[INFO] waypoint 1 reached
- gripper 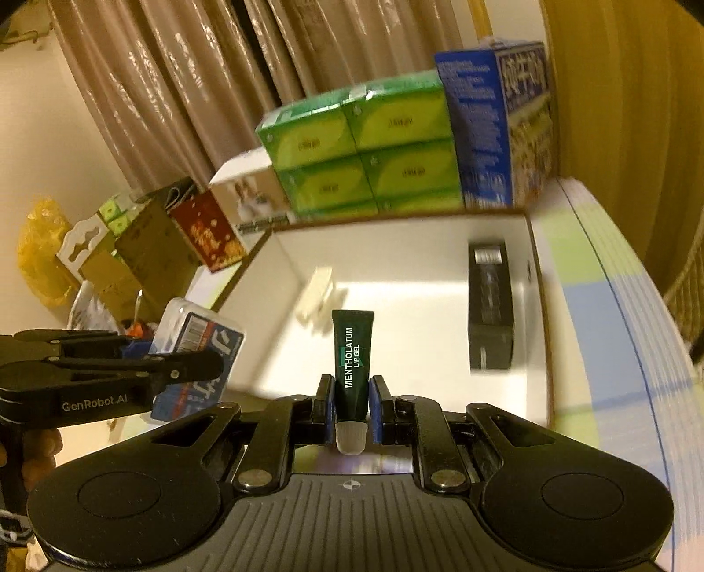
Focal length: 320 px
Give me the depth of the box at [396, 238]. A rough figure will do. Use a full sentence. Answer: From the lens, the box at [396, 238] is about 16 inches away.
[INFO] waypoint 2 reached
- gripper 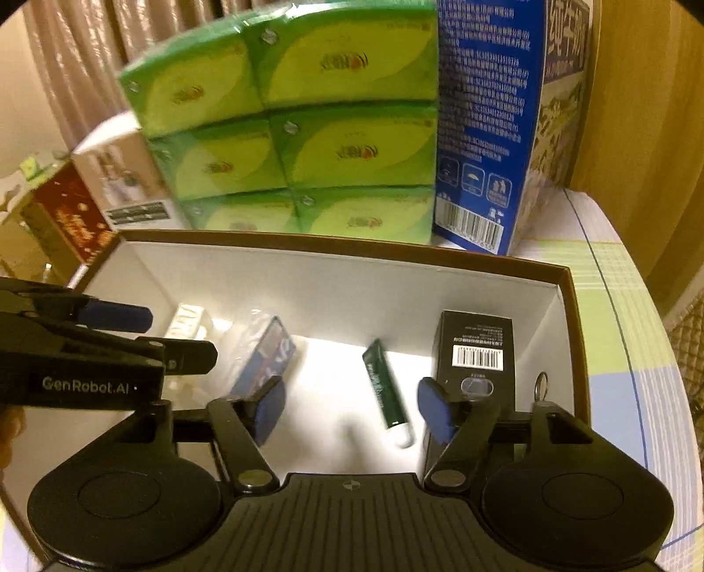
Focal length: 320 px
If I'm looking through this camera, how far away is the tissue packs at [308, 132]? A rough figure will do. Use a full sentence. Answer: As far as I can tell, the tissue packs at [308, 132] are 9 inches from the camera.
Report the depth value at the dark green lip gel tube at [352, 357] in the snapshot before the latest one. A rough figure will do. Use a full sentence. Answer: The photo places the dark green lip gel tube at [352, 357] in the snapshot before the latest one at a depth of 5 inches.
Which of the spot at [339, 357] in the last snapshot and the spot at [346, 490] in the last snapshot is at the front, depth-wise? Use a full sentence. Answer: Between the spot at [339, 357] in the last snapshot and the spot at [346, 490] in the last snapshot, the lens is nearest to the spot at [346, 490] in the last snapshot.
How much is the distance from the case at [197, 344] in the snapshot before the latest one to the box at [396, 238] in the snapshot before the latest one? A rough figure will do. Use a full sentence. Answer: The vector from the case at [197, 344] in the snapshot before the latest one to the box at [396, 238] in the snapshot before the latest one has a length of 11 inches.
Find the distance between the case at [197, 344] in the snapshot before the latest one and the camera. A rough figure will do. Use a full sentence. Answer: The depth of the case at [197, 344] in the snapshot before the latest one is 8 inches.
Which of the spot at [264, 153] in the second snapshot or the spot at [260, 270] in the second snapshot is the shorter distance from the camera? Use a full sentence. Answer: Measured from the camera, the closer of the spot at [264, 153] in the second snapshot and the spot at [260, 270] in the second snapshot is the spot at [260, 270] in the second snapshot.
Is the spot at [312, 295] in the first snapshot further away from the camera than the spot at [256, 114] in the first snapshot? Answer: no
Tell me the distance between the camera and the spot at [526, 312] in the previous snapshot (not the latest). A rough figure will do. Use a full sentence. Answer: The spot at [526, 312] in the previous snapshot (not the latest) is at a depth of 14 inches.
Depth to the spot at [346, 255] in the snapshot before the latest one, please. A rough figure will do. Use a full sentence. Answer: The spot at [346, 255] in the snapshot before the latest one is at a depth of 18 inches.
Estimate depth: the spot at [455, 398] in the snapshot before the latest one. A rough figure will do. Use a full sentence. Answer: Relative to the camera, the spot at [455, 398] in the snapshot before the latest one sits at a depth of 13 inches.
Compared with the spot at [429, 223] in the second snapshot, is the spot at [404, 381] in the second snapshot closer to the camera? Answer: yes
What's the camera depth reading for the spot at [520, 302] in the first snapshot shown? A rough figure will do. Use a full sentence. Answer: In camera coordinates, the spot at [520, 302] in the first snapshot shown has a depth of 15 inches.
